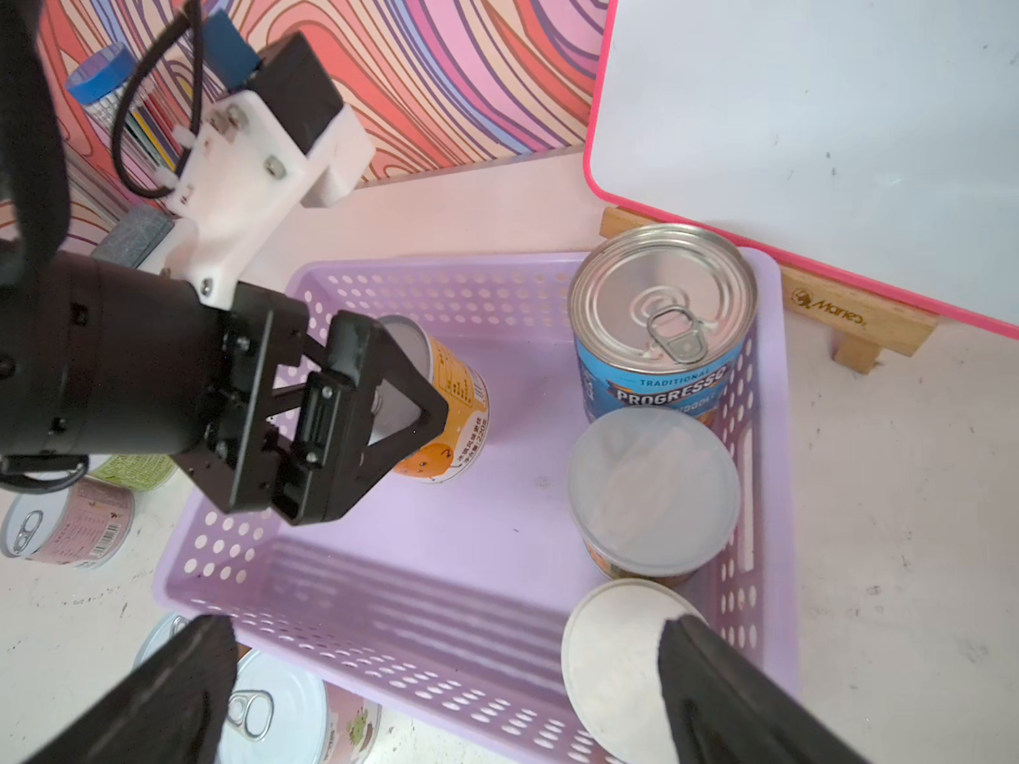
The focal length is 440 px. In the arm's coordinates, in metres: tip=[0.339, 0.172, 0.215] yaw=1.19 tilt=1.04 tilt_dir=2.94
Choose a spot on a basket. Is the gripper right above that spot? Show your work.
Basket: pixel (416, 598)
Going straight down, the gripper lands at: (560, 666)
Offset right in the picture ≈ -0.094 m
Offset up in the picture ≈ 0.039 m
Picture right, in the arm's axes = (cos(yaw), sin(yaw)) = (cos(1.19), sin(1.19)) = (0.372, 0.928)
Picture up, in the arm's axes = (-sin(yaw), cos(yaw)) = (-0.928, 0.372)
Move = offset right · picture right + offset up · picture up = -0.094 · (0.372, 0.928) + 0.039 · (-0.928, 0.372) = (-0.071, -0.073) m
Target = tip + move = (0.339, 0.172) + (-0.071, -0.073) = (0.268, 0.099) m
Length of the move = √((-0.071)² + (-0.073)²) = 0.102 m
Lined up (within 0.02 m)? 0.102 ≥ 0.02, so no
